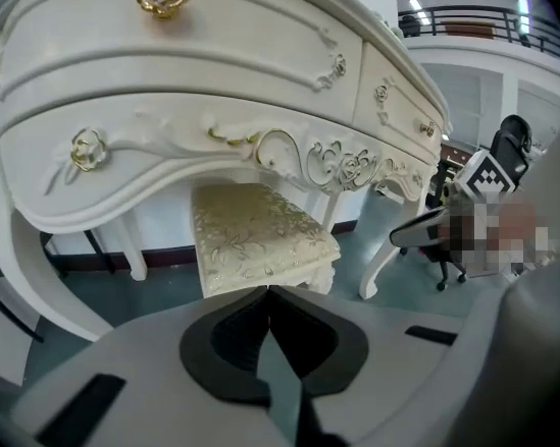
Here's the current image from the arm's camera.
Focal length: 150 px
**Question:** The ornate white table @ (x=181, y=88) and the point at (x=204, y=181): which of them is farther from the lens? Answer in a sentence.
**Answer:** I think the point at (x=204, y=181).

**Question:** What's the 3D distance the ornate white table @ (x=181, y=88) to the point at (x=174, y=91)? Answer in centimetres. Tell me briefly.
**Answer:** Close to 0.5 cm.

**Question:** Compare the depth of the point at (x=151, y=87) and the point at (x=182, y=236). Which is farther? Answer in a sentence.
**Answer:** That's the point at (x=182, y=236).

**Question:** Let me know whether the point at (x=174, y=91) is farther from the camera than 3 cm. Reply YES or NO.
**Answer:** YES

